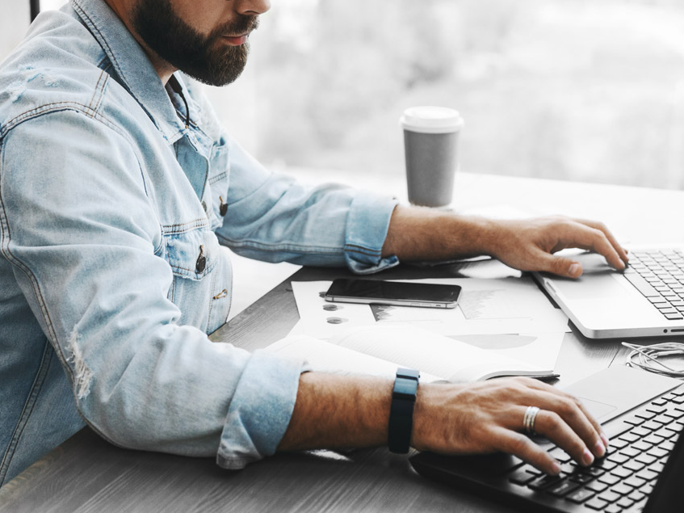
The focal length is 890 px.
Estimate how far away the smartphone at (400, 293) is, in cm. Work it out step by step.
Opposite edges: (327, 289), (459, 297)
Real size across the line of sight: about 16.5 cm
Apparent size = sqrt((459 - 327)^2 + (297 - 289)^2) = 132 px
Distance from the camera = focal length * real size / apparent size = 890 * 16.5 / 132 = 111.2 cm
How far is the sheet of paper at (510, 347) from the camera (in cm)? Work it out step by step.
Opposite edges: (450, 337), (564, 337)
Real size across the line of sight: about 12.5 cm
Apparent size = 564 - 450 = 114 px
Distance from the camera = focal length * real size / apparent size = 890 * 12.5 / 114 = 97.6 cm
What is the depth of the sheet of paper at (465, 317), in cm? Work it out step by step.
Opposite edges: (298, 312), (558, 309)
Real size across the line of sight: about 31.1 cm
Apparent size = sqrt((558 - 298)^2 + (312 - 309)^2) = 260 px
Distance from the camera = focal length * real size / apparent size = 890 * 31.1 / 260 = 106.5 cm
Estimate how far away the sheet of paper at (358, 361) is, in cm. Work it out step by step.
Opposite edges: (288, 336), (432, 382)
Real size across the line of sight: about 15.3 cm
Apparent size = sqrt((432 - 288)^2 + (382 - 336)^2) = 151 px
Distance from the camera = focal length * real size / apparent size = 890 * 15.3 / 151 = 90.2 cm
